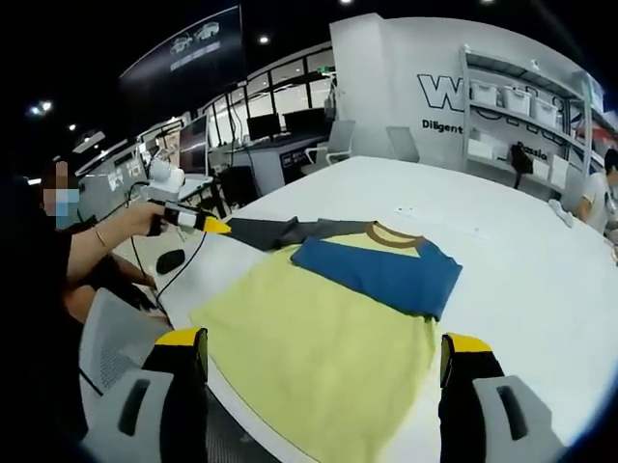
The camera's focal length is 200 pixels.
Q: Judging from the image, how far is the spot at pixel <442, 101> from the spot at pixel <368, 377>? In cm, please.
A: 278.4 cm
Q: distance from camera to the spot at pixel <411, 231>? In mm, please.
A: 449 mm
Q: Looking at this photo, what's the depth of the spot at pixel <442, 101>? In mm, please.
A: 1697 mm
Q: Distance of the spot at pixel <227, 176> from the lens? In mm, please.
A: 2420 mm
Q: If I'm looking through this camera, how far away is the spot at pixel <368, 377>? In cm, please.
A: 20.4 cm
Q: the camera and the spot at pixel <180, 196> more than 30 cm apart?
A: yes
